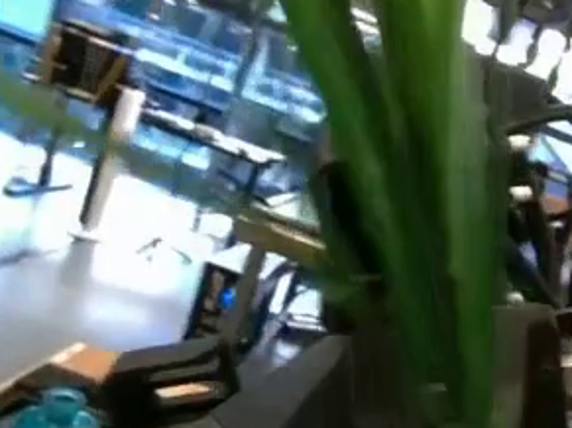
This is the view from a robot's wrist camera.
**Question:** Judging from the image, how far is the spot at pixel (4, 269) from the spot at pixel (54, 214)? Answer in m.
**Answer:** 0.993 meters or so.

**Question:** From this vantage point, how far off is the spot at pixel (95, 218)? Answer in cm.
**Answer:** 406.3 centimeters or so.

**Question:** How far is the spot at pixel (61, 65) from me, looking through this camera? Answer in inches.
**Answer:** Roughly 162.5 inches from the viewpoint.

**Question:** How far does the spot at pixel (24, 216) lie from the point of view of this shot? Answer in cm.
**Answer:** I'd say 420.4 centimeters.

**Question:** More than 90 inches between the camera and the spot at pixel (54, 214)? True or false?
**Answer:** true

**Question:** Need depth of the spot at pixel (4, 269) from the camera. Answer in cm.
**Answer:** I'd say 333.2 centimeters.

